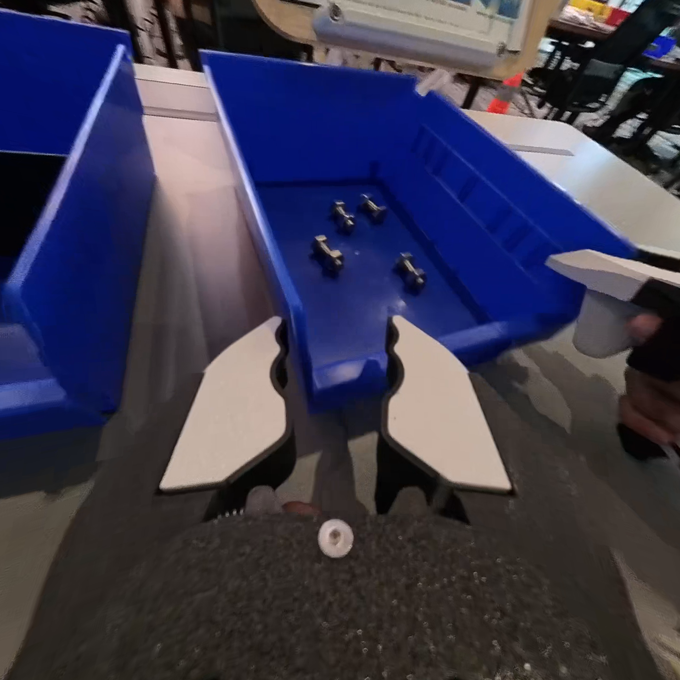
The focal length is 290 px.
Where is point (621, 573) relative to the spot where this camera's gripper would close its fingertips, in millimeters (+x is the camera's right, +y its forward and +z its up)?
(159, 17, -141)

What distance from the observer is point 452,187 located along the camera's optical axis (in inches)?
10.93

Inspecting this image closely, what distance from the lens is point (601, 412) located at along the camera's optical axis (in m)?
0.23

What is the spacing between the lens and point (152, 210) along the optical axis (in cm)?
26.7

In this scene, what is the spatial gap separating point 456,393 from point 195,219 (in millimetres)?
285

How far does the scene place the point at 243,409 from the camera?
0.258 ft

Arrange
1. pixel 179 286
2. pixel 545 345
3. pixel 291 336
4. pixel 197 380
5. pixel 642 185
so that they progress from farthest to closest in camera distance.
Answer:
1. pixel 642 185
2. pixel 545 345
3. pixel 179 286
4. pixel 291 336
5. pixel 197 380

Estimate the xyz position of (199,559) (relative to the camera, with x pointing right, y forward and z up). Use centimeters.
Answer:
(-2.3, 4.7, -3.6)

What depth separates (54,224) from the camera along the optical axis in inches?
4.26

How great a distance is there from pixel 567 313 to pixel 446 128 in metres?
0.21

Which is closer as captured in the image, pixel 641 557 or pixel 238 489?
pixel 238 489

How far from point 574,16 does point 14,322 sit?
3301 mm

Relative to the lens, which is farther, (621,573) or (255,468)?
(621,573)

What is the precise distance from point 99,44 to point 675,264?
440 millimetres

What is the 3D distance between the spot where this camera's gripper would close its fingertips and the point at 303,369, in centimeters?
3.1

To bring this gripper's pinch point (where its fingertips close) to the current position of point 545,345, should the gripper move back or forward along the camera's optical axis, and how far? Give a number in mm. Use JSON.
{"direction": "forward", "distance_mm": 114}

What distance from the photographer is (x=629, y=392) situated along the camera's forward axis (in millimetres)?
199

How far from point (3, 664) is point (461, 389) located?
201 mm

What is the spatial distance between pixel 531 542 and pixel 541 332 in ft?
0.60

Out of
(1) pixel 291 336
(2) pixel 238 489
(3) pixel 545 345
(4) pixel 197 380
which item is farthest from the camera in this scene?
(3) pixel 545 345

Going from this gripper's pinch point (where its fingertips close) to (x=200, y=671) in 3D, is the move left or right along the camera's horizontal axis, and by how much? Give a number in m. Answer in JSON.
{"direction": "left", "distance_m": 0.017}

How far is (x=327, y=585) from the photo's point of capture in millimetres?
44

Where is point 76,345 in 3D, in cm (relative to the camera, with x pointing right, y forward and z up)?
(-11.4, 12.3, -0.2)

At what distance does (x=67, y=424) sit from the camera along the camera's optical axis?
5.56 inches

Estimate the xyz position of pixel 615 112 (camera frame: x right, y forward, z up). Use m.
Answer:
(2.693, 2.790, 2.229)

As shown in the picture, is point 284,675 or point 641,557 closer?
point 284,675

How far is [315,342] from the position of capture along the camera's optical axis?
21.5 cm
